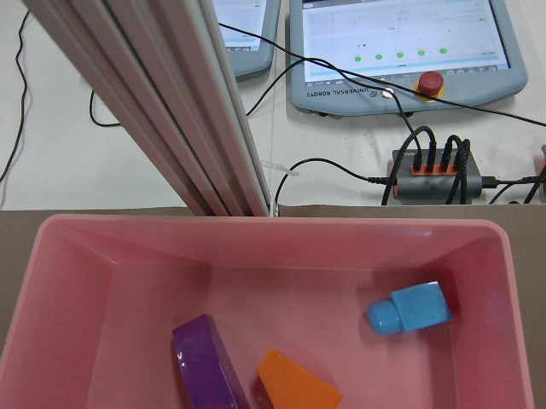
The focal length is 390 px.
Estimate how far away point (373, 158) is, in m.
0.514
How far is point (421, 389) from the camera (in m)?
0.307
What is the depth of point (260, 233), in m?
0.289
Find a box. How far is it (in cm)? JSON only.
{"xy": [127, 248], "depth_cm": 34.1}
